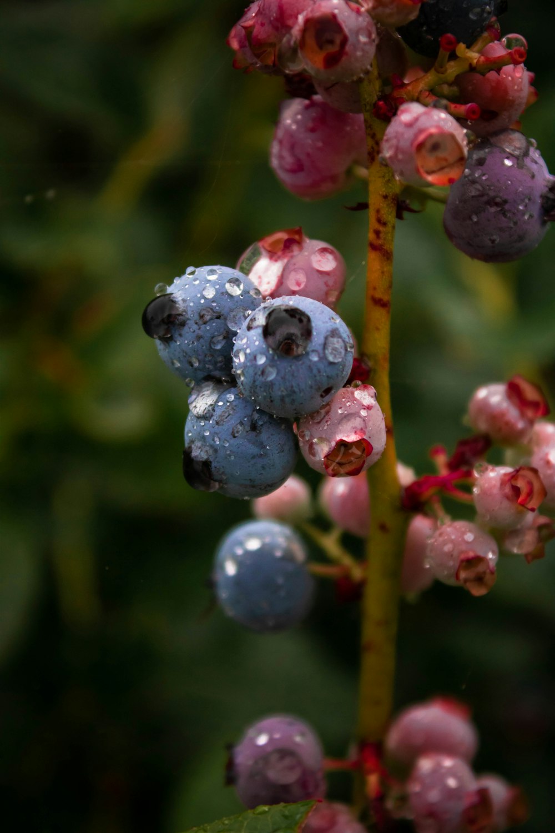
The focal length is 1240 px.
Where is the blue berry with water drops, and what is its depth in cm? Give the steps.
Pixel: (201, 321)
Endpoints: (171, 369), (233, 269)
Span in pixels = √((233 - 171)² + (369 - 269)²) = 118 px
True span ≈ 1.2 cm
Distance from the camera = focal length · true span / span in pixels = 1240 · 1.2 / 118 = 12.6 cm
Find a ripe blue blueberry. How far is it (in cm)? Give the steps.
Pixel: (292, 356)
Endpoints: (250, 398), (334, 313)
Span in pixels = √((334 - 250)² + (398 - 313)²) = 120 px
True span ≈ 1.2 cm
Distance from the camera = focal length · true span / span in pixels = 1240 · 1.2 / 120 = 12.4 cm
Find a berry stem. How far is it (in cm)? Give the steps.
Pixel: (388, 461)
Endpoints: (373, 71), (378, 741)
Span in pixels = √((378 - 373)² + (741 - 71)²) = 670 px
True span ≈ 8.0 cm
Distance from the camera = focal length · true span / span in pixels = 1240 · 8.0 / 670 = 14.8 cm
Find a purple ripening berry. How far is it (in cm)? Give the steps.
Pixel: (294, 266)
Endpoints: (241, 255), (344, 278)
Span in pixels = √((344 - 241)² + (278 - 255)²) = 106 px
True span ≈ 1.2 cm
Distance from the camera = focal length · true span / span in pixels = 1240 · 1.2 / 106 = 14.0 cm
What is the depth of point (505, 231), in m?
0.14
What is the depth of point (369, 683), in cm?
16.0
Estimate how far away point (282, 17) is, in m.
0.13
